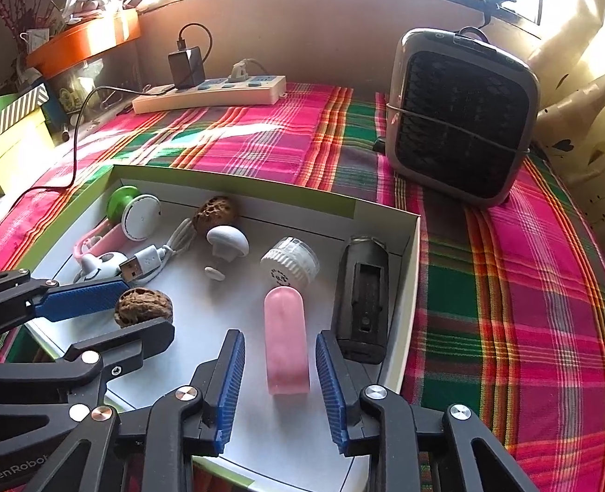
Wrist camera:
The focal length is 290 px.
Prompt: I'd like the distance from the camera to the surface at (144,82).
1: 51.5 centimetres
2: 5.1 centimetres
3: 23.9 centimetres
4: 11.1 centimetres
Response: 1: 51.5 centimetres

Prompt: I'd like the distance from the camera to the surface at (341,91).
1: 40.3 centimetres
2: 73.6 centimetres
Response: 1: 40.3 centimetres

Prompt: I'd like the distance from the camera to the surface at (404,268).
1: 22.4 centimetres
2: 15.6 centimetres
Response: 2: 15.6 centimetres

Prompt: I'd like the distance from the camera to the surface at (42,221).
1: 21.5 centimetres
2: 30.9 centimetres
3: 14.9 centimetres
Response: 1: 21.5 centimetres

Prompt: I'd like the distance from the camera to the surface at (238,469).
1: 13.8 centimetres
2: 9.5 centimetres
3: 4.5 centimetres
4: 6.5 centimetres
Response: 2: 9.5 centimetres

